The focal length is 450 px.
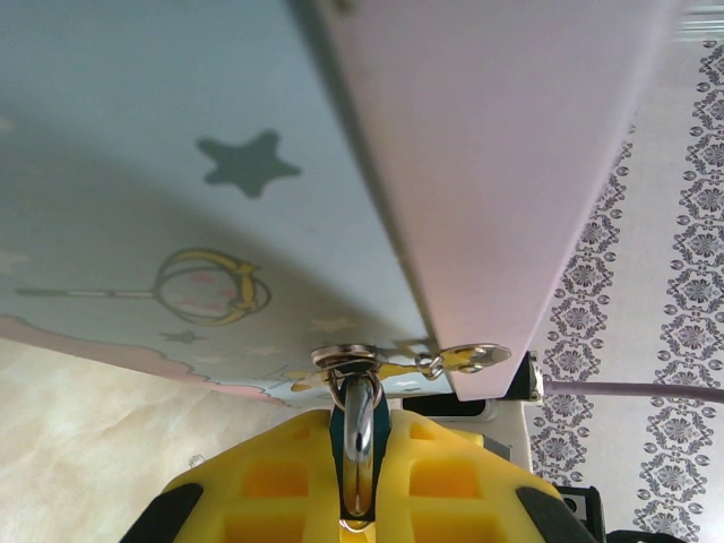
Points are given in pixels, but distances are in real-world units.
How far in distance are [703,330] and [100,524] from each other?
672 millimetres

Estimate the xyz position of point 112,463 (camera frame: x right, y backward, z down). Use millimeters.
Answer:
(-76, -138, 59)

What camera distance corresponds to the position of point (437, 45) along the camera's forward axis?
3.2 cm

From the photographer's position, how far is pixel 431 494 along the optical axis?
7.2cm

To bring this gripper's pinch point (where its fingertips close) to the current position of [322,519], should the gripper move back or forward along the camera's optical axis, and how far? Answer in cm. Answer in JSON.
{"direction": "back", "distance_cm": 3.7}

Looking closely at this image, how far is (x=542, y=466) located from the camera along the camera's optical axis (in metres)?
0.601

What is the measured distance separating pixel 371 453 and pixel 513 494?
2.1 cm

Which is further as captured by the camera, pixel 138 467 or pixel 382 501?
pixel 138 467

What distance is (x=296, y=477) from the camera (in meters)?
0.071

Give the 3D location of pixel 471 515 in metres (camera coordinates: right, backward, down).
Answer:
(0.015, -0.059, 0.032)

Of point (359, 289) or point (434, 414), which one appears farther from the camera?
point (434, 414)

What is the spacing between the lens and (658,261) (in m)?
0.583

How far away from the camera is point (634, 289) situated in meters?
0.589

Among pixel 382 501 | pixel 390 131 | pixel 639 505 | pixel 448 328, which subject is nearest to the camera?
pixel 390 131

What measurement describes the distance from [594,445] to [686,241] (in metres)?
0.293

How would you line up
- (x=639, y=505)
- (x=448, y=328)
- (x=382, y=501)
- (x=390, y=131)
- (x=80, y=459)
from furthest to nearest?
(x=639, y=505) > (x=80, y=459) > (x=448, y=328) > (x=382, y=501) > (x=390, y=131)

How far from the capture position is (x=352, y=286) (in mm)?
64

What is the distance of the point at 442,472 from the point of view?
0.235 ft

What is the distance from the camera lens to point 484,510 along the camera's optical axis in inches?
2.30

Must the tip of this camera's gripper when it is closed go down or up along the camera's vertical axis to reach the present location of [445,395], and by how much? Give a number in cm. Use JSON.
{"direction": "down", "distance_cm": 2.1}

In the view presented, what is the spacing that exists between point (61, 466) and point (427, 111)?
0.137 meters

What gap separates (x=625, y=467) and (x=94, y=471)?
0.644 meters

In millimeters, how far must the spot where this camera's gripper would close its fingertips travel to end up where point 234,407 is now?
121

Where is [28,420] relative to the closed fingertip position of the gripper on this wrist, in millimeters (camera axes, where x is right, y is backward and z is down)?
(-82, -17, 2)

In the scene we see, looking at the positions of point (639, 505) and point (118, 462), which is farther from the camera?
point (639, 505)

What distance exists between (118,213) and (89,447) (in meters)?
0.114

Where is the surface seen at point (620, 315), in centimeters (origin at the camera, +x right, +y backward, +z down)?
(35.6, -59.0, 5.3)
